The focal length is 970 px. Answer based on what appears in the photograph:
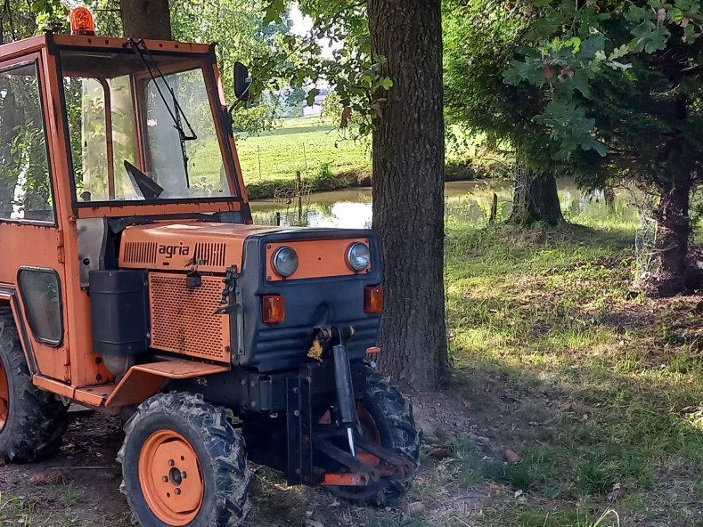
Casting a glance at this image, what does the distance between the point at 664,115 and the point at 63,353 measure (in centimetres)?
649

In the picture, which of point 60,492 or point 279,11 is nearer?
point 60,492

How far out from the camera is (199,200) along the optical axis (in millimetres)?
5343

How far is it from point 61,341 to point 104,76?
150 cm

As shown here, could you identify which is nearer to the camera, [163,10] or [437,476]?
[437,476]

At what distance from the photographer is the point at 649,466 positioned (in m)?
5.84

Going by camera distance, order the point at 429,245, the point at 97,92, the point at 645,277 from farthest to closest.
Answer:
1. the point at 645,277
2. the point at 429,245
3. the point at 97,92

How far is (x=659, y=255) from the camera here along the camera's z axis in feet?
34.7

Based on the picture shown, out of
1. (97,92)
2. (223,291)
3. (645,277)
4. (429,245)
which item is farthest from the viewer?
(645,277)

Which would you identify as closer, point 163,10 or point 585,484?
point 585,484

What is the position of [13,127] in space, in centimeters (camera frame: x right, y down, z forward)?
(-189, -76, 528)

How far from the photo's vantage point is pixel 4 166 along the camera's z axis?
537 centimetres

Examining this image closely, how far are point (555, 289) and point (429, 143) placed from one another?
15.7ft

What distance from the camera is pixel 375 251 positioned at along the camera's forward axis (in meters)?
4.85

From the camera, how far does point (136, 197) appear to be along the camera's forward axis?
5203 millimetres

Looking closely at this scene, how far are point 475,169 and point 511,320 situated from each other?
10.5m

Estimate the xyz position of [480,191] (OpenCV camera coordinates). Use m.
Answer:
(2.95, -1.66, 23.02)

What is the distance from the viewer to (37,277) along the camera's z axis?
5176 mm

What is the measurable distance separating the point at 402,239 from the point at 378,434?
2277 millimetres

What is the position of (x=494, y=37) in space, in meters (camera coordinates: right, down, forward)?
(1.42, -2.27, 10.05)

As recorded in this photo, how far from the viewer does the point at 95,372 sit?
5.07 meters

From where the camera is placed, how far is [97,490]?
5217 mm

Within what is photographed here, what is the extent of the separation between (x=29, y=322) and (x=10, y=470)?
0.92 m
